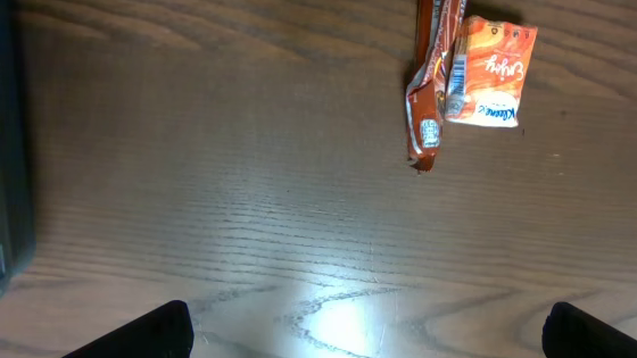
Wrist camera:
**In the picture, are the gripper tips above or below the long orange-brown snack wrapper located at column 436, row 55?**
In the picture, the gripper tips are below the long orange-brown snack wrapper located at column 436, row 55.

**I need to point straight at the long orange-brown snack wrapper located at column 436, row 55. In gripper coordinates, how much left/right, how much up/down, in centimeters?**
Shift 4.7 centimeters to the right and 4.5 centimeters up.

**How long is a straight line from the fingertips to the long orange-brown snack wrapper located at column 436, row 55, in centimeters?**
It measures 20.5 centimeters.

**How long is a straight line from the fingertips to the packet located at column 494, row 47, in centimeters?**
It measures 22.8 centimeters.

